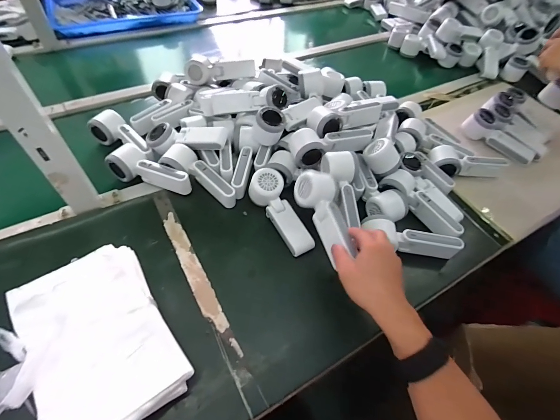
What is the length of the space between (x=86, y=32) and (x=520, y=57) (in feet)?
4.304

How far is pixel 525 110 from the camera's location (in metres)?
0.766

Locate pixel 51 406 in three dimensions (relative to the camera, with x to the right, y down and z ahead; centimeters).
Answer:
(-24.5, 21.1, 32.2)

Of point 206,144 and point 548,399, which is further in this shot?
point 548,399

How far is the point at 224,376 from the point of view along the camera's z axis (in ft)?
1.288

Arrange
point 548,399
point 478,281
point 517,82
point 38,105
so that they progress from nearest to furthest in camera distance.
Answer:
point 38,105
point 548,399
point 517,82
point 478,281

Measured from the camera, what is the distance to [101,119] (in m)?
0.605

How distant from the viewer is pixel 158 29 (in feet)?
3.352

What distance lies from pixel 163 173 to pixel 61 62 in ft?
2.324

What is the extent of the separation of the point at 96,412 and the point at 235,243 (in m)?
0.281

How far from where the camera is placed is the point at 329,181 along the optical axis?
48.5cm

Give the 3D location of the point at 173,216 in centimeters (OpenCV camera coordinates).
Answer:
(-19.0, 1.2, 53.5)

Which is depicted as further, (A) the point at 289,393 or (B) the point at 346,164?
(B) the point at 346,164

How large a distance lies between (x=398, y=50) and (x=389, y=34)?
8.2 cm

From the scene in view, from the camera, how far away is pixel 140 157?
0.566 metres

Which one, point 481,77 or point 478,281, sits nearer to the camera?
point 481,77

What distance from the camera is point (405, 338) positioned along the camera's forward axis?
1.136ft

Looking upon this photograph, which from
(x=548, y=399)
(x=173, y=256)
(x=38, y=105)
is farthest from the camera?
(x=548, y=399)

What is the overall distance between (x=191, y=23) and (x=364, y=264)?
1076 millimetres

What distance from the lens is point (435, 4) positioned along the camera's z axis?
1.016 metres

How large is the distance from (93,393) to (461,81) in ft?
3.571

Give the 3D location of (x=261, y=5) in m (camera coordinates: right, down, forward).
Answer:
(-0.074, -0.819, 1.204)

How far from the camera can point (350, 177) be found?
524mm
